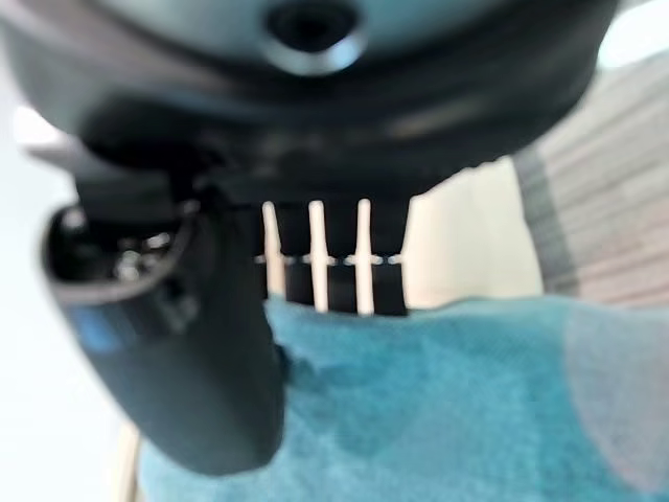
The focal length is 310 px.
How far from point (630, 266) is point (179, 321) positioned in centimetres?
73.3

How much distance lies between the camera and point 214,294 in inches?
2.62

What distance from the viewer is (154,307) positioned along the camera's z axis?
0.197ft

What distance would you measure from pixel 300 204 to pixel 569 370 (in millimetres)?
106

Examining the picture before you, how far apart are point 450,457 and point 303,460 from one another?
0.045 metres

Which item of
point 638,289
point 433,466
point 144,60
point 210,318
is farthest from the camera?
point 638,289

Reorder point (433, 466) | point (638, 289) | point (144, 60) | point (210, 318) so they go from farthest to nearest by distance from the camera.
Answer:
1. point (638, 289)
2. point (433, 466)
3. point (210, 318)
4. point (144, 60)

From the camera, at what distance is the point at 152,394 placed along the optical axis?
0.231 ft

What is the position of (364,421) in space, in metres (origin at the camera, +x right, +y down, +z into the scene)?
(0.010, 0.051, 0.101)

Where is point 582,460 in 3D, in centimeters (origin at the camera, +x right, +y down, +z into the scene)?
(7.0, 5.5, 8.7)

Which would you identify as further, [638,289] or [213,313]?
[638,289]

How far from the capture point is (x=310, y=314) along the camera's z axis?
0.394ft

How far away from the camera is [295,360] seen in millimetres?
105

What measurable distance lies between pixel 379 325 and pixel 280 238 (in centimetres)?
5.5

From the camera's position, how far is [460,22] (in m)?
0.043

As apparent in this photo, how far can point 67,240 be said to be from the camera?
65mm

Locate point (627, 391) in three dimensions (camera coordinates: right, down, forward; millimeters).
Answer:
(88, 39, 93)

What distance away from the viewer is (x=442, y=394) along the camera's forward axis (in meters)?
0.102

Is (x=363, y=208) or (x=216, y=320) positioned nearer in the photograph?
(x=216, y=320)

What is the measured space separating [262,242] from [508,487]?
108 millimetres

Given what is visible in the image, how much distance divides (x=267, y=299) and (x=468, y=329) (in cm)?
7.3

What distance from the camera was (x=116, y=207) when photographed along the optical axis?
63 mm

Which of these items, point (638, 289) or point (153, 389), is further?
point (638, 289)
